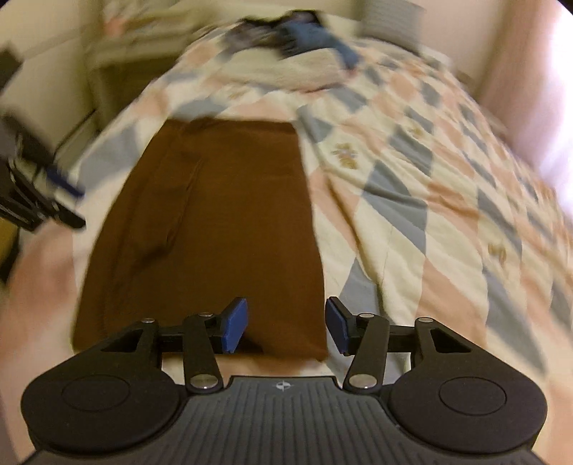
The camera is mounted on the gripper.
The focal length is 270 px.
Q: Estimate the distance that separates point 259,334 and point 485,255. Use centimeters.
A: 39.8cm
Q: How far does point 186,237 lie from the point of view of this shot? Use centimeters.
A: 28.6cm
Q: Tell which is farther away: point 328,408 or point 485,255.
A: point 485,255
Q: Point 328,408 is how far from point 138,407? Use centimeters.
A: 4.1cm
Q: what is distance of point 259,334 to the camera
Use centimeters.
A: 23.6cm
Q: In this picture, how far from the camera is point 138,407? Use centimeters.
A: 4.3cm
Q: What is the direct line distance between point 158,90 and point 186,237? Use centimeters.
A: 52.8cm
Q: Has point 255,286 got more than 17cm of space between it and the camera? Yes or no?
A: yes
